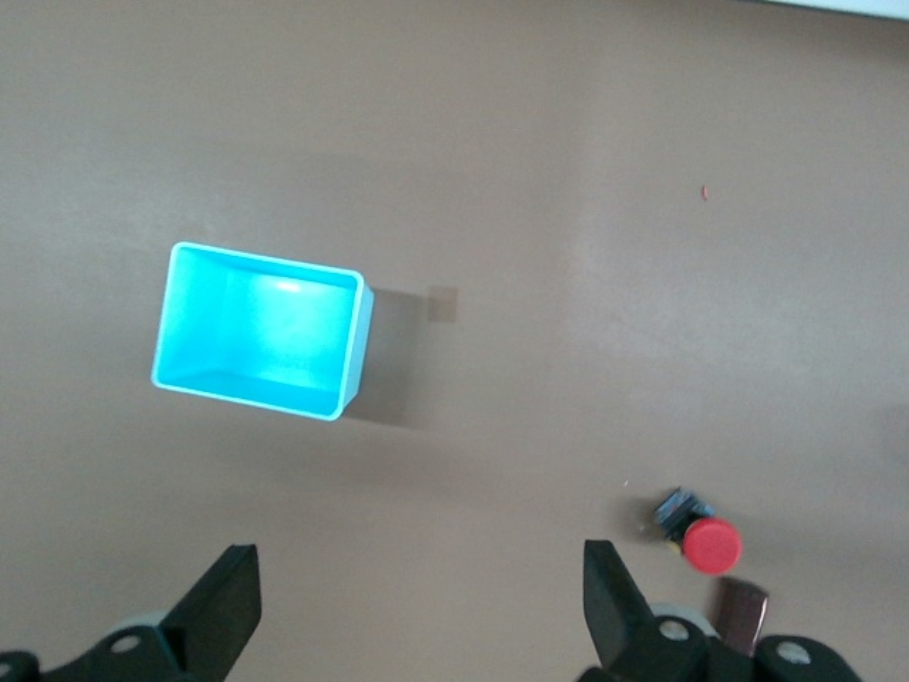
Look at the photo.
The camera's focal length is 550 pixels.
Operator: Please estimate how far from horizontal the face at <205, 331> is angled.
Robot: 83 degrees.
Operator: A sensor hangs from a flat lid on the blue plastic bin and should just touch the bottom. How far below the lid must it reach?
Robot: 68 mm.
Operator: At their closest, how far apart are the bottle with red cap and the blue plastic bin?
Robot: 254 mm.
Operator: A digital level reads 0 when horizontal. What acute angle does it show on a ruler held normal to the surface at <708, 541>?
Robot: 87 degrees.
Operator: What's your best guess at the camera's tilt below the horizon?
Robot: 86 degrees.
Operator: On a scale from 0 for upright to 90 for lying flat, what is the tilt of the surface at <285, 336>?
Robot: 89 degrees.
